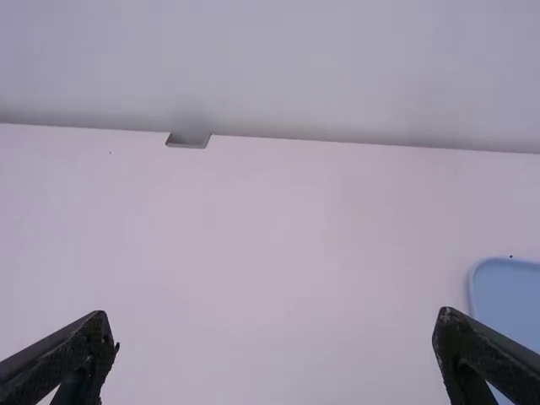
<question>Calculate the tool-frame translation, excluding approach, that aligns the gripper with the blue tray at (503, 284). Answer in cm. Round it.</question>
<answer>right by 23 and down by 14</answer>
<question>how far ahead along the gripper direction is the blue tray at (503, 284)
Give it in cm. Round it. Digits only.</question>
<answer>19</answer>
